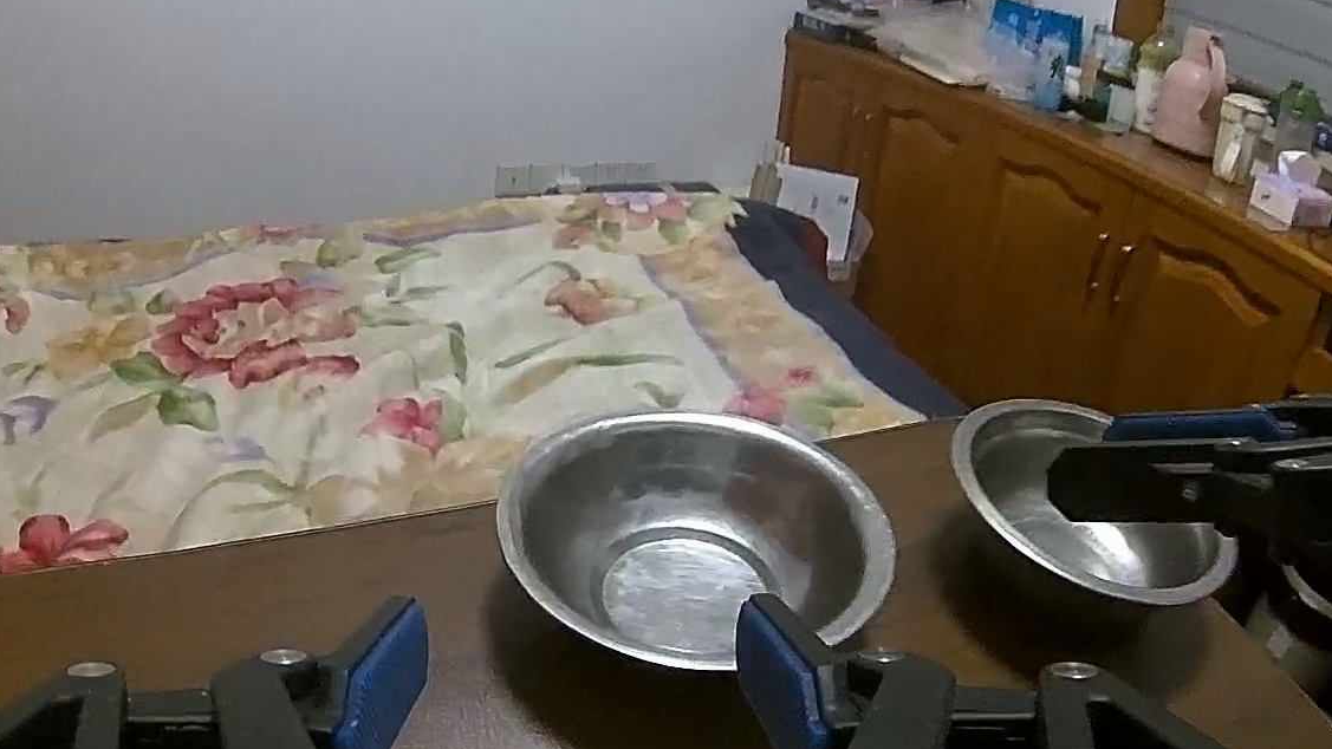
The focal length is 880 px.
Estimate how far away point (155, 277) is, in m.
1.09
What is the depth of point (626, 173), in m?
2.10
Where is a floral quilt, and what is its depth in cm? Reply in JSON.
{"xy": [32, 405], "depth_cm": 80.8}
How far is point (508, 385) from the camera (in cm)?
92.9
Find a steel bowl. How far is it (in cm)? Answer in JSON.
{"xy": [642, 528], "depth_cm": 31.7}
